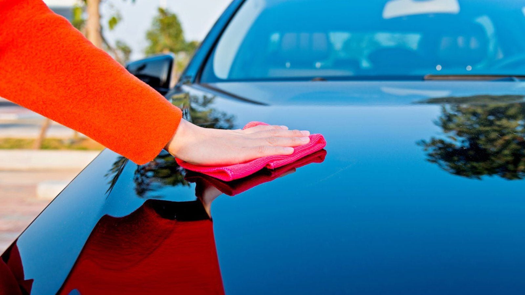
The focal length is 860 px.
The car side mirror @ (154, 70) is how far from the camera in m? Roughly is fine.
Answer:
3.7
